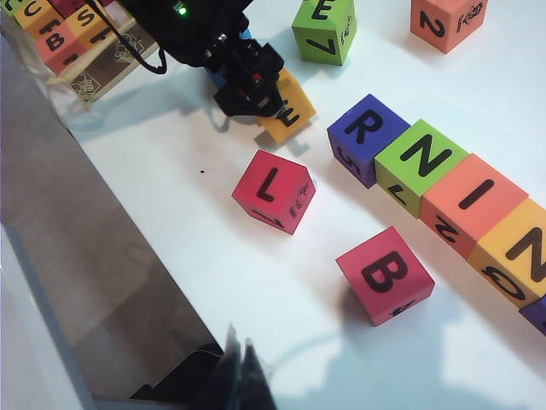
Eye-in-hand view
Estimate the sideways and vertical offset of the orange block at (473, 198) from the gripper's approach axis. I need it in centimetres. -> Right: 14.7 cm, then down: 6.4 cm.
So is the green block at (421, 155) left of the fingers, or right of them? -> Right.
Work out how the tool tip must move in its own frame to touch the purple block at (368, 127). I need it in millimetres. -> Right: 81 mm, then down: 36 mm, then forward: 255 mm.
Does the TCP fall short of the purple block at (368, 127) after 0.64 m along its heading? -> Nope.
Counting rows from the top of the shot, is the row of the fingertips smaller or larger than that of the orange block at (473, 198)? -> Larger.
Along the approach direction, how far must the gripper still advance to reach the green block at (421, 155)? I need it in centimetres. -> 22.2 cm.
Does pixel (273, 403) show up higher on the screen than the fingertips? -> Nope.
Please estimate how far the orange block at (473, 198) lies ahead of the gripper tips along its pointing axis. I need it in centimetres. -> 18.5 cm.
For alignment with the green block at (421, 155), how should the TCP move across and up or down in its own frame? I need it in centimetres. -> Right: 11.8 cm, then down: 4.7 cm.
